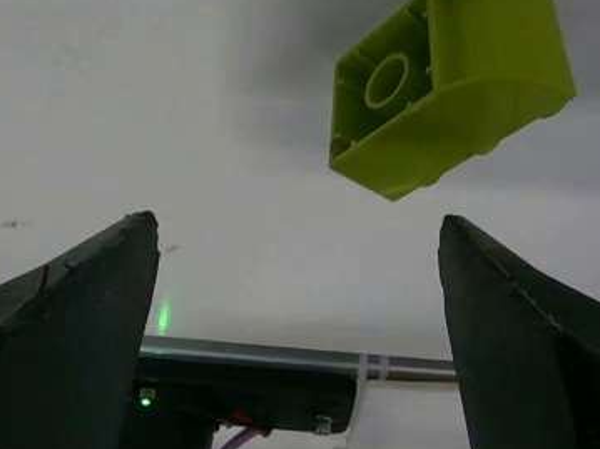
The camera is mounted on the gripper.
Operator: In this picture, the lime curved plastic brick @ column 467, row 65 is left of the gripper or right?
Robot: right
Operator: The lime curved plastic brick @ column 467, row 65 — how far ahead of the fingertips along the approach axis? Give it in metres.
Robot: 0.007
